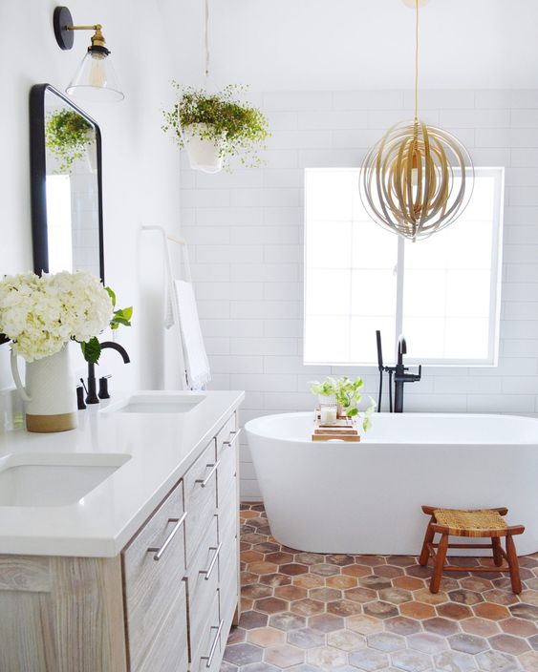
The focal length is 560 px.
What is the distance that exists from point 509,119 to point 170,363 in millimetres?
2641

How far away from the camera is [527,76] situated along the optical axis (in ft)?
11.5

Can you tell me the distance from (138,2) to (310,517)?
2.78 meters

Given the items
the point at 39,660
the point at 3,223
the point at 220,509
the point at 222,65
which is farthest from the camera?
the point at 222,65

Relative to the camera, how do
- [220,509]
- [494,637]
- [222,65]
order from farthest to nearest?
[222,65] → [494,637] → [220,509]

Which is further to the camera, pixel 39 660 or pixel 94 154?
pixel 94 154

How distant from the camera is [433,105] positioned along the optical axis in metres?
3.62

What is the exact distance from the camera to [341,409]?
11.0 feet

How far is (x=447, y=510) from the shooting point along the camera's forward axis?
2.88 metres

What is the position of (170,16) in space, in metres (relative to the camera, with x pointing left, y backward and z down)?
(0.56, -3.22, -1.83)

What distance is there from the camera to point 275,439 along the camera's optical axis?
296 cm

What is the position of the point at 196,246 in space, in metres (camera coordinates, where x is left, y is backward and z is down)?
(0.49, -3.77, -0.60)

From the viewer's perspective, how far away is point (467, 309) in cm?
386

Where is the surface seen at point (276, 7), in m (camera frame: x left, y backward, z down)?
(-0.04, -3.18, -1.86)

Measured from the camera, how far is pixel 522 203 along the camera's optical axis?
3.63 m

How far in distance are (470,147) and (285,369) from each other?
1879 mm

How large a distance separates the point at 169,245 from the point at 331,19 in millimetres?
1602

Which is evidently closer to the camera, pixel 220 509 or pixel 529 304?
pixel 220 509

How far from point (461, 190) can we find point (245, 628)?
216 cm

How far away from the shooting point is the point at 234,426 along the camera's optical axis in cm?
222

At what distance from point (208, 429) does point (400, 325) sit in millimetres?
2457

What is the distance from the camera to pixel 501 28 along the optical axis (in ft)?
10.7

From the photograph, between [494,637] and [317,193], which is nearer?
[494,637]
